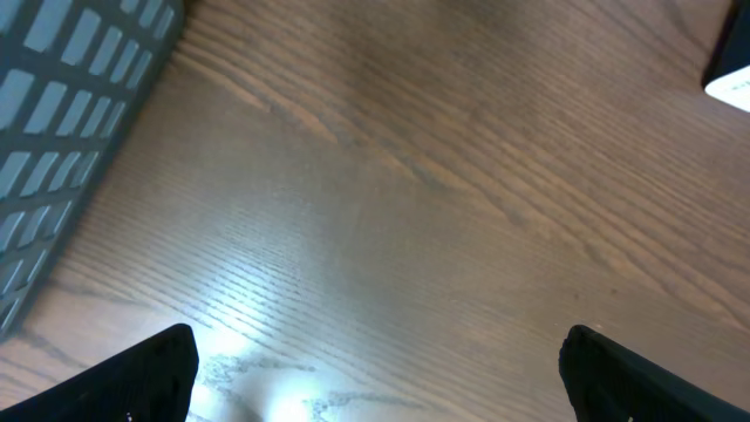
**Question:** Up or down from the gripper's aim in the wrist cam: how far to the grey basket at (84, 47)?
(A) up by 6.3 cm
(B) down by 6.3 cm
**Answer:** A

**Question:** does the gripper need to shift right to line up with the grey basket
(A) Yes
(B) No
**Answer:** B

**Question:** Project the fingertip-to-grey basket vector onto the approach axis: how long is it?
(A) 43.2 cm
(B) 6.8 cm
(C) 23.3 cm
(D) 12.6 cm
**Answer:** D

